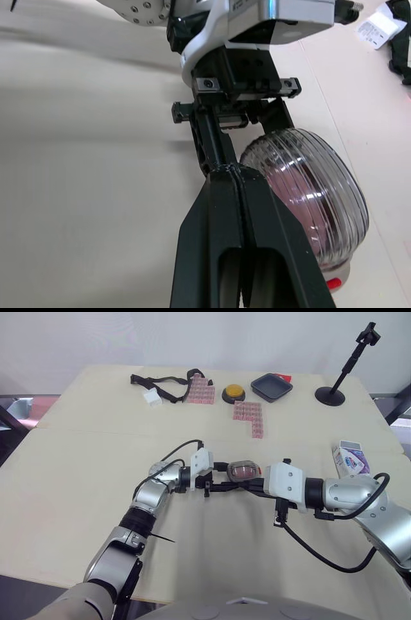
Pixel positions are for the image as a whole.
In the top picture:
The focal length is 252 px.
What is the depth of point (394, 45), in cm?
39.3
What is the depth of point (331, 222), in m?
0.106
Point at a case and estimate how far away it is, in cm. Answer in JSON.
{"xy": [308, 192], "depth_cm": 11.0}
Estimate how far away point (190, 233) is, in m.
0.064
